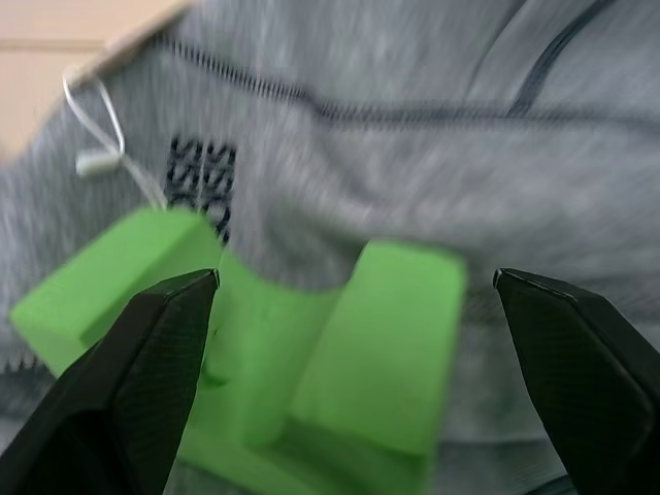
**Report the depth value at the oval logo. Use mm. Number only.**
Oval logo not visible

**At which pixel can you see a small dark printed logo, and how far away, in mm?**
column 203, row 186, 138 millimetres

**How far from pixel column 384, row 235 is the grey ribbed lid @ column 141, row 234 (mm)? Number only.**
Not visible

